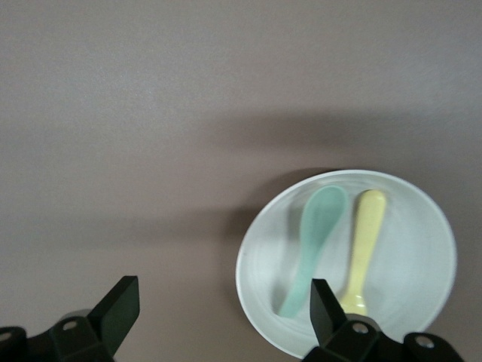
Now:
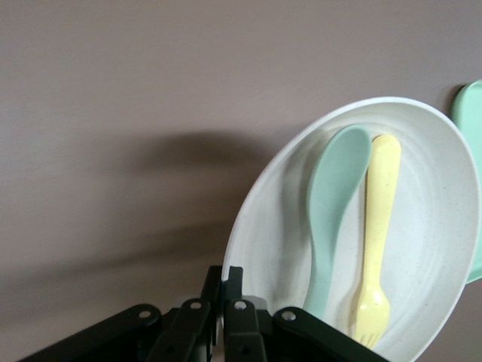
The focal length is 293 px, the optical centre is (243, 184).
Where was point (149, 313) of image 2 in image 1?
on the gripper
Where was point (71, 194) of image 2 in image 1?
[356, 84]
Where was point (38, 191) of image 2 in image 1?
[335, 78]
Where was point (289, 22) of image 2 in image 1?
out of view
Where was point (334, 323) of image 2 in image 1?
out of view
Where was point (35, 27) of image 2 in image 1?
out of view
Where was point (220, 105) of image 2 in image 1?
out of view
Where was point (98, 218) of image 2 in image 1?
[371, 107]
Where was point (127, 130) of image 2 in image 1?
[411, 31]
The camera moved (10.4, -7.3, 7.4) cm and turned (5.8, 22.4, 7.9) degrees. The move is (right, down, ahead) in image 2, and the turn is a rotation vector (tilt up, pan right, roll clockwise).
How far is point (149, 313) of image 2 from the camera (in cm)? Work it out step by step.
Match in image 1: it moves with the camera, so can't triangulate
Depth by eye ≈ 11.1 cm
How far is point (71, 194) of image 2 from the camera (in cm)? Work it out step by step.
Match in image 1: (356, 84)
Lens distortion: small
With the camera's turn undone = (356, 84) rotated by (-5.8, -22.4, -7.9) degrees = (224, 115)
Parallax in x = 224 - 71 = 153 px
Pixels from centre = 224 - 243 = -19 px
Depth = (focal length * move right - pixels from centre * move ahead) / parallax = (293 * 10.4 - (-19) * 7.4) / 153 = (3047.2 - (-140.6)) / 153 = 3187.8 / 153 = 20.8 cm
